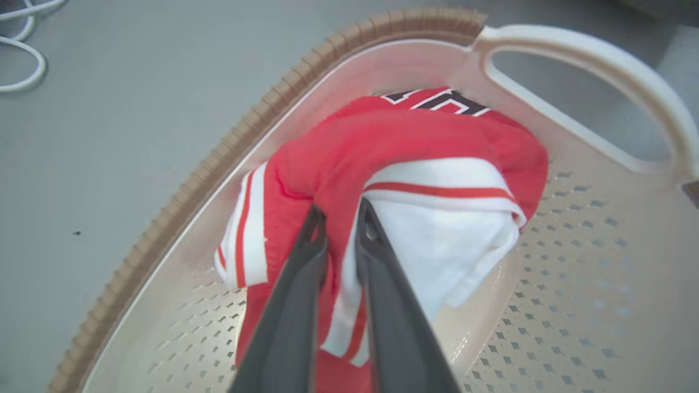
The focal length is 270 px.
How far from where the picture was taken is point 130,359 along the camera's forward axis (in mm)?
144

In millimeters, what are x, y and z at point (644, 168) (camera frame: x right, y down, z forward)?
(141, -9, 121)

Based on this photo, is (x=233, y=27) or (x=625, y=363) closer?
(x=625, y=363)

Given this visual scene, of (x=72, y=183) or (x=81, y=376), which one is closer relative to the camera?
(x=81, y=376)

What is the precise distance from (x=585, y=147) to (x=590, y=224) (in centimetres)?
5.4

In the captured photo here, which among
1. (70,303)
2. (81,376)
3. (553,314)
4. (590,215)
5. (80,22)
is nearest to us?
(81,376)

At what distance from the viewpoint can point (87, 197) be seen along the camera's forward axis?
0.974 ft

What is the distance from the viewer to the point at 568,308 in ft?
0.559

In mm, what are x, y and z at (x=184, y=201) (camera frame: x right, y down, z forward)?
(-82, 7, 132)

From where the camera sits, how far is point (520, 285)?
215 millimetres

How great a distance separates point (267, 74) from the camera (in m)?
0.313

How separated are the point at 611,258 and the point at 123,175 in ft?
1.451

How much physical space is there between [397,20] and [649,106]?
112 millimetres

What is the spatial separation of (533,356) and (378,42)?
22.0 centimetres

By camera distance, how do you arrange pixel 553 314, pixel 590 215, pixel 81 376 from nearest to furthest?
pixel 81 376, pixel 590 215, pixel 553 314

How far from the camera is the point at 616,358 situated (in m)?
0.130

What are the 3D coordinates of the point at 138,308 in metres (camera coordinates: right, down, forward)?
(-0.114, 0.065, 0.140)

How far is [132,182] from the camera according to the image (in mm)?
298

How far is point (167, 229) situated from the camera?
0.132 m

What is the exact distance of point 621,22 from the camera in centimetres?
28.5

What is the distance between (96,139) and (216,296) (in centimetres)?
26.6

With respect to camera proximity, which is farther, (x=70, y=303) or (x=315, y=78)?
(x=70, y=303)

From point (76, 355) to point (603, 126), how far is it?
46.4 cm
